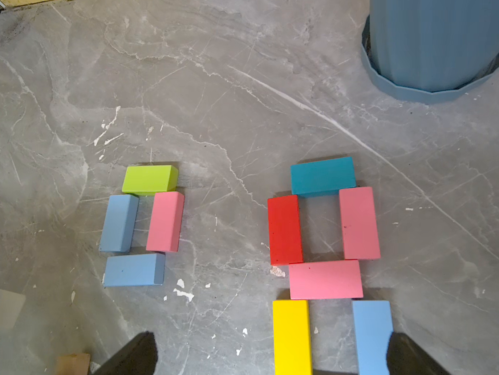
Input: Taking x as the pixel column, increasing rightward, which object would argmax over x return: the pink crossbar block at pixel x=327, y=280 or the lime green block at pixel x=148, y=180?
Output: the pink crossbar block
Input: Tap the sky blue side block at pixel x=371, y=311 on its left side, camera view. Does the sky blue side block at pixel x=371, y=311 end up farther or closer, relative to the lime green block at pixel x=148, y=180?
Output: farther
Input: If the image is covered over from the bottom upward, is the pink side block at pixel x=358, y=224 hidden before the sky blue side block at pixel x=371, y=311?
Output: no
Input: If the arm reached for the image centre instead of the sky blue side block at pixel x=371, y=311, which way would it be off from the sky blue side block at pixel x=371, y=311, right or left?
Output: left
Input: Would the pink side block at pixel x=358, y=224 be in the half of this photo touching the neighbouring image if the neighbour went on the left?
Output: no
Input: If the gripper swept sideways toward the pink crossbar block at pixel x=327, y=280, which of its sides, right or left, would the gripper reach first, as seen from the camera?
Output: left
